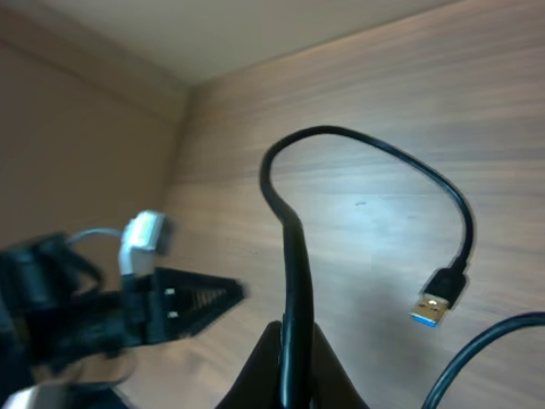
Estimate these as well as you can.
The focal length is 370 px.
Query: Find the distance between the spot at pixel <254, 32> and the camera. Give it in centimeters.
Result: 69.9 centimeters
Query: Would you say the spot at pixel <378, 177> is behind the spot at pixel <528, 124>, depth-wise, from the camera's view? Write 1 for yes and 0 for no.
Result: 1
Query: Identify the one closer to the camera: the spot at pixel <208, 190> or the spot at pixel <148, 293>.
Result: the spot at pixel <148, 293>
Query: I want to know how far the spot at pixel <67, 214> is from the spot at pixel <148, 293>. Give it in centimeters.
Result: 60.3 centimeters
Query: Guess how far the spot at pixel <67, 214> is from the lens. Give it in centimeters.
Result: 83.8 centimeters
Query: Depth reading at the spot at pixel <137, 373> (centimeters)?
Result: 85.4 centimeters
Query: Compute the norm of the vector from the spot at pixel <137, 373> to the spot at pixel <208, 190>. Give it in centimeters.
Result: 44.7 centimeters
